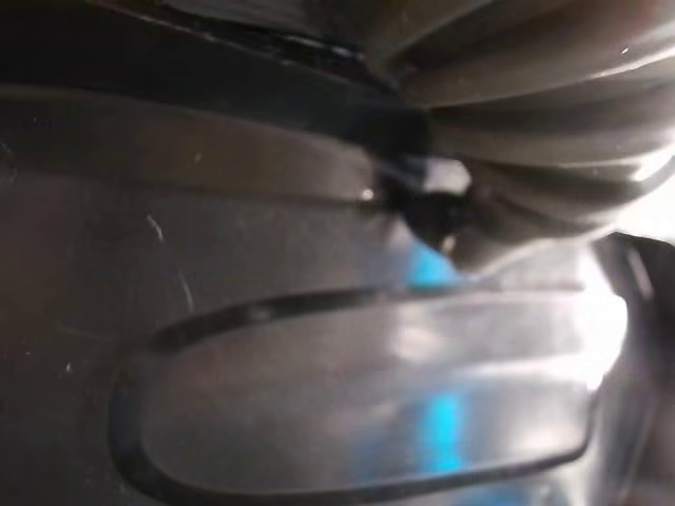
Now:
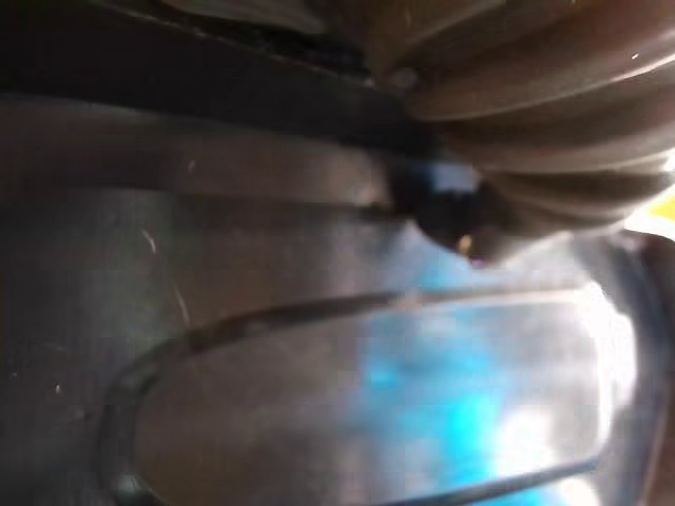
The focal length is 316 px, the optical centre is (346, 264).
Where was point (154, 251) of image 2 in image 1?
moved
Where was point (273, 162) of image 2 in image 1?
moved
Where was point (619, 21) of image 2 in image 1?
on the gripper
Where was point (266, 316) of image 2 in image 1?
moved
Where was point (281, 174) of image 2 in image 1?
moved
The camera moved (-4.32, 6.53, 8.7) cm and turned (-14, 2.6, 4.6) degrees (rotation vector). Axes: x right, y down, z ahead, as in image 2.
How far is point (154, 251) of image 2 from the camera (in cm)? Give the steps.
In image 1: it moved, so can't triangulate
Estimated depth ≈ 6.9 cm
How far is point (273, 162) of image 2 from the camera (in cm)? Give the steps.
In image 1: it moved, so can't triangulate
Estimated depth ≈ 7.8 cm
